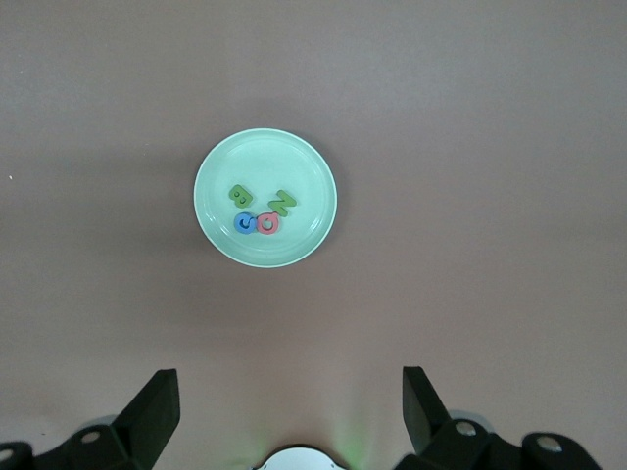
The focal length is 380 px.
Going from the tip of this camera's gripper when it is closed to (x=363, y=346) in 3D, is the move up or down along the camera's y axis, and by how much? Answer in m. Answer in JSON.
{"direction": "down", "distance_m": 0.123}

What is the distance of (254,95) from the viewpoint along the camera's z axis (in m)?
0.508

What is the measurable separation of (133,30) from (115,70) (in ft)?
0.183

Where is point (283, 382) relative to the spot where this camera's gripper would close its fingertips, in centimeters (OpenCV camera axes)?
(-4.4, 19.0, 48.4)

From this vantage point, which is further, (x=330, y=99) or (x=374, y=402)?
(x=374, y=402)

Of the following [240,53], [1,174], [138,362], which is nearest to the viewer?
[240,53]

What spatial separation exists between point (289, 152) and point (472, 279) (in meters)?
0.347

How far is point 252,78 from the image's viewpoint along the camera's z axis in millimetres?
501

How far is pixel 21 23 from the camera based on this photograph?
47.6 cm

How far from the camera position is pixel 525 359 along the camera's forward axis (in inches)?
25.40

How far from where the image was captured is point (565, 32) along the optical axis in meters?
0.492

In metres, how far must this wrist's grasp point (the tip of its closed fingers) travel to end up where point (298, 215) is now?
0.400

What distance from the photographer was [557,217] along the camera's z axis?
569mm

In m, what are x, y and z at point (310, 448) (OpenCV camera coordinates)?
(-0.010, 0.388, 0.687)

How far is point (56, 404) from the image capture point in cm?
65.1

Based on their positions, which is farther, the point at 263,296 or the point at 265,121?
the point at 263,296

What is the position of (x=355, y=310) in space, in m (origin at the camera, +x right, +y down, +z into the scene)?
(0.063, 0.119, 0.610)

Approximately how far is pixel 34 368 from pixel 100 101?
46.0cm

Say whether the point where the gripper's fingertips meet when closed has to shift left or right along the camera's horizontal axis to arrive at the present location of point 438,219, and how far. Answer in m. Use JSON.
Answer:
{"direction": "right", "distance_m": 0.194}

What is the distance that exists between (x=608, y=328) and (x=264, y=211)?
60.3 cm

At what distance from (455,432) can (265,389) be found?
0.601 metres

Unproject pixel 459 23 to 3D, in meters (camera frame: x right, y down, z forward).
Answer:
(0.187, -0.277, 0.486)

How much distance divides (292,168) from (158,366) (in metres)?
0.403

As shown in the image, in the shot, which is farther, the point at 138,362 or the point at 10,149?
the point at 138,362

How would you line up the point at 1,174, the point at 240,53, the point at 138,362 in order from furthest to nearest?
the point at 138,362 > the point at 1,174 > the point at 240,53

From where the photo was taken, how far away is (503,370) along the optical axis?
65.0 cm

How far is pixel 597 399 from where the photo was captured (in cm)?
67.3
